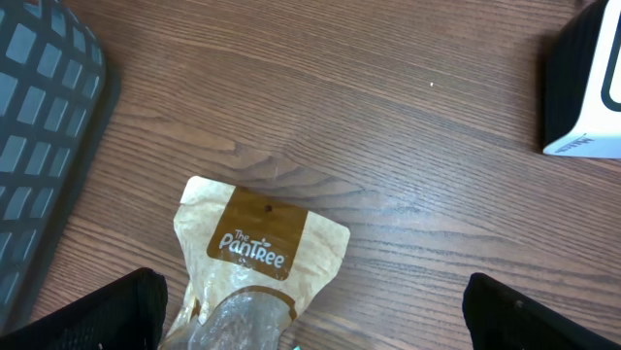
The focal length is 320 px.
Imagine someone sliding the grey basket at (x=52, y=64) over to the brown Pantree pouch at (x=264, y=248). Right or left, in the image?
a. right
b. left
a
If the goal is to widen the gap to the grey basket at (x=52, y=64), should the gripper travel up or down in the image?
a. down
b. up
a
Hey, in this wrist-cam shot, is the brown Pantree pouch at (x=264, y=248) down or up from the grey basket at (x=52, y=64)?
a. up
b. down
b
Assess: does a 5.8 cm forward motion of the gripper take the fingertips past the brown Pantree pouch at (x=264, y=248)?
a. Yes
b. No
b
